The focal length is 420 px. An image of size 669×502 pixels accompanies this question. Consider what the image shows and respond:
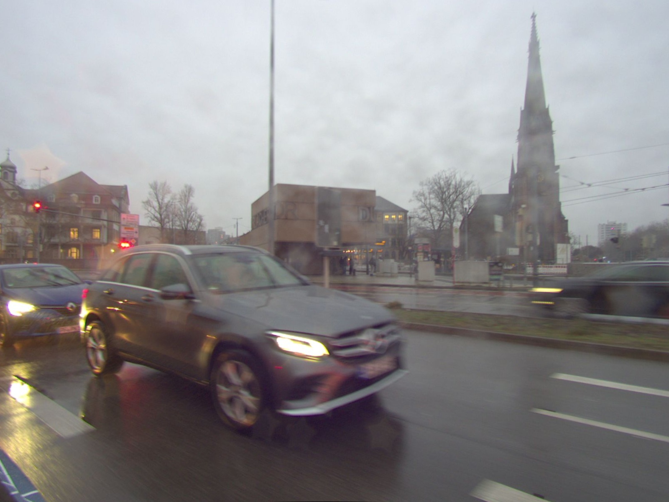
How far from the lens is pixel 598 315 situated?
32.7 ft

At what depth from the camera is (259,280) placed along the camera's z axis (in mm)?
5602

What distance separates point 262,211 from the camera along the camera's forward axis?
40294mm

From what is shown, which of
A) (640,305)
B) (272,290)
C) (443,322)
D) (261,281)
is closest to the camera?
(272,290)

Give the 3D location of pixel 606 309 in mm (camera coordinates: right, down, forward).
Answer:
(6352, 1328, 9895)

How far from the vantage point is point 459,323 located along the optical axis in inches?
340

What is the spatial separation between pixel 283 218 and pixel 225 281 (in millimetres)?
29552

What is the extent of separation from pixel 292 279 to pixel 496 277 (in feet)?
54.3

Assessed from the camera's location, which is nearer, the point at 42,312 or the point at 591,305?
the point at 42,312

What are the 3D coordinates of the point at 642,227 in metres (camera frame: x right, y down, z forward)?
(19.71, -1.47, 27.14)

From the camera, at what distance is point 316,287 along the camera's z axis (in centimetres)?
493

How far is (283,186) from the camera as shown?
34.6 meters

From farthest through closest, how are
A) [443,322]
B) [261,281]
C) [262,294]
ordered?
[443,322] > [261,281] > [262,294]

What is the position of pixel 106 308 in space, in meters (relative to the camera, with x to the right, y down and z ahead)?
(-2.76, 0.67, 5.00)

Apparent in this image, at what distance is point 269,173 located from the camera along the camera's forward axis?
513 inches

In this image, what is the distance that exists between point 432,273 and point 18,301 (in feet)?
62.9

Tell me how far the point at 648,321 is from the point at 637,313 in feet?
4.18

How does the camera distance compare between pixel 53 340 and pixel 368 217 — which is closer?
pixel 53 340

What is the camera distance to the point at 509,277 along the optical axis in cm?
2113

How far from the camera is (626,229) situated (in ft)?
90.9

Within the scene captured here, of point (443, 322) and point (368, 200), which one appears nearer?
point (443, 322)

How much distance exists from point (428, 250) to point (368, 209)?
1042 cm

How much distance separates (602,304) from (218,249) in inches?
364
